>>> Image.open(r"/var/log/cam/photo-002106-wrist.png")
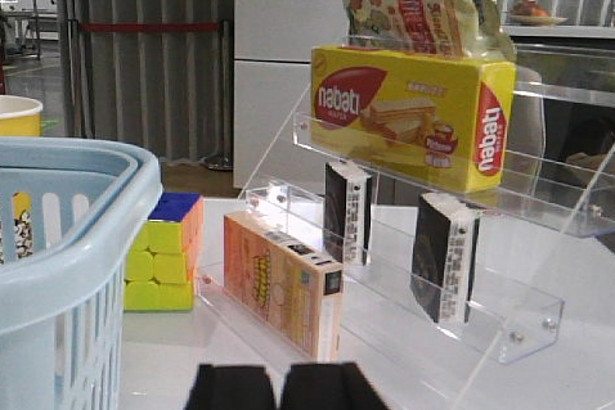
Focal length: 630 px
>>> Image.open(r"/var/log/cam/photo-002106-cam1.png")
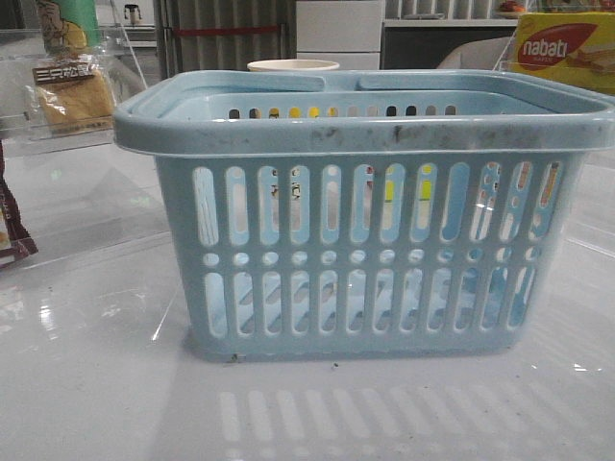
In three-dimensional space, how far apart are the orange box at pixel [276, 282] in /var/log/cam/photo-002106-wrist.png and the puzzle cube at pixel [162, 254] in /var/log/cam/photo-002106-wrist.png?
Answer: Around 0.110 metres, point to point.
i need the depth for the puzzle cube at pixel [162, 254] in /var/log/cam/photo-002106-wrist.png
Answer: The camera is 0.560 metres from the puzzle cube at pixel [162, 254] in /var/log/cam/photo-002106-wrist.png.
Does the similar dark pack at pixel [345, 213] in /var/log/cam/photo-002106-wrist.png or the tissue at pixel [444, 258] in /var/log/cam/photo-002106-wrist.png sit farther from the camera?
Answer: The similar dark pack, by depth.
